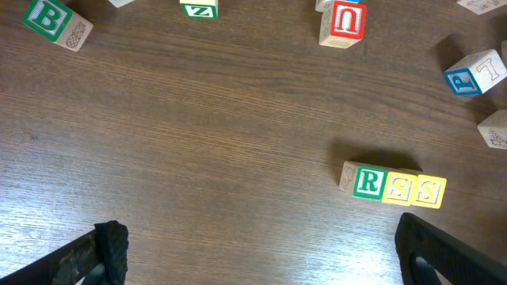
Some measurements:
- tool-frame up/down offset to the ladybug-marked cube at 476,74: Up: 2.5 cm.
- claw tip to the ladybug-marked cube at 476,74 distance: 27.3 cm.
